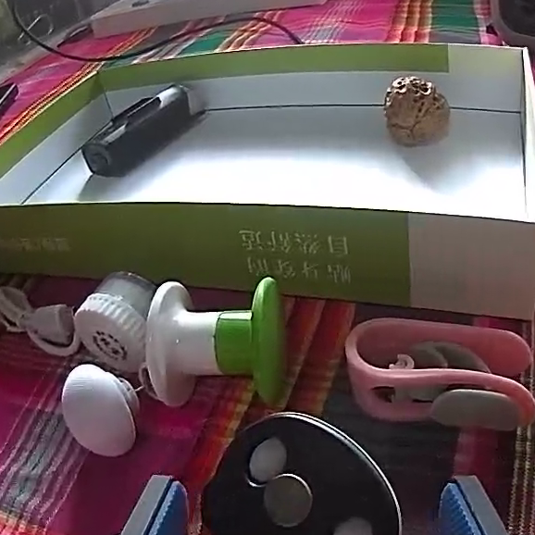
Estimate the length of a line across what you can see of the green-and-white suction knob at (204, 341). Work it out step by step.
True span ≈ 3.4 cm
Opposite edges: (147, 342), (284, 341)
Span in pixels = √((284 − 147)² + (342 − 341)²) = 137 px
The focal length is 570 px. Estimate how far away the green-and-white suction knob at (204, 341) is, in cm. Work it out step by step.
Depth = focal length × true span ÷ span in pixels = 570 × 3.4 ÷ 137 = 14.1 cm
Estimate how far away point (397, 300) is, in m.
0.17
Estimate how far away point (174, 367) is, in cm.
14.5
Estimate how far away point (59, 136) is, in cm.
27.6
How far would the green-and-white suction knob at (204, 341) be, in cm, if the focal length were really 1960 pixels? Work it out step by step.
Depth = focal length × true span ÷ span in pixels = 1960 × 3.4 ÷ 137 = 48.6 cm
